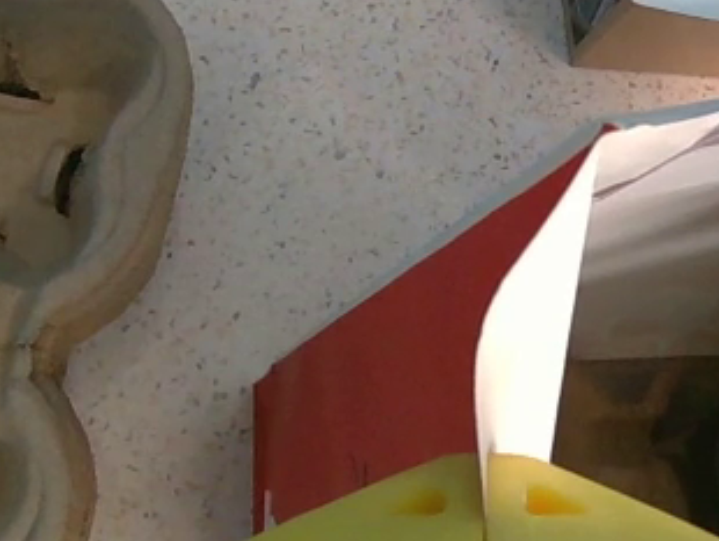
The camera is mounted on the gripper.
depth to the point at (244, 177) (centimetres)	35
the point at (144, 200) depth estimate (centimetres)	24
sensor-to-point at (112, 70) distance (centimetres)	27
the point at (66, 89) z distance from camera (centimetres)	28
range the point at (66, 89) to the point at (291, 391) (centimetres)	12
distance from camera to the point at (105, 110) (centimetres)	28
